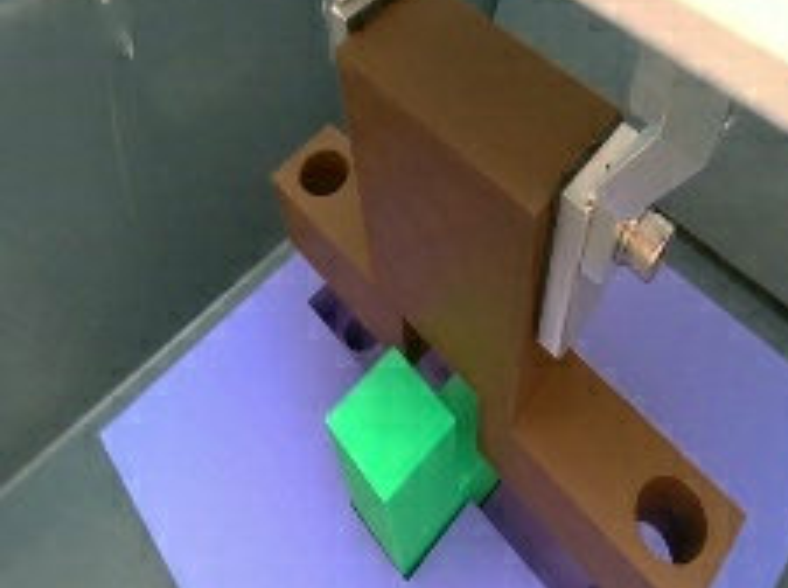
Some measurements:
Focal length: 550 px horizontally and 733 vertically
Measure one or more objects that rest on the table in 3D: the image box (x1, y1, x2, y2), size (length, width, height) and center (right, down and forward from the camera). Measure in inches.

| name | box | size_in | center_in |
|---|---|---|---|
| green block | [326, 350, 466, 574] | [1.3, 1.3, 4.2] | [0.2, 2.7, 8.3] |

